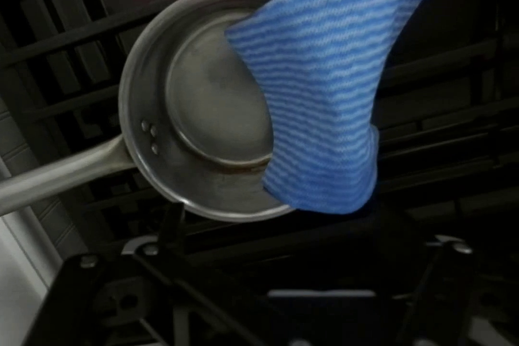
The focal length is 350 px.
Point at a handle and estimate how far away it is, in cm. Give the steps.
Pixel: (31, 184)
Edge pixels: (22, 173), (33, 202)
Size in the image = √((33 − 22)² + (202 − 173)²) = 31 px
Real size ≈ 2.2 cm
Depth = focal length × real size / size in the image = 350 × 2.2 / 31 = 24.8 cm
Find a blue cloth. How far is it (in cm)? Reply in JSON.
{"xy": [322, 110], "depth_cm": 20.5}
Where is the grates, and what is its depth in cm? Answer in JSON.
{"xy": [72, 102], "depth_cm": 31.1}
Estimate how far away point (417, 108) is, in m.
0.304
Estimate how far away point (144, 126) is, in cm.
25.6
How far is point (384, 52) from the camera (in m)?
0.192
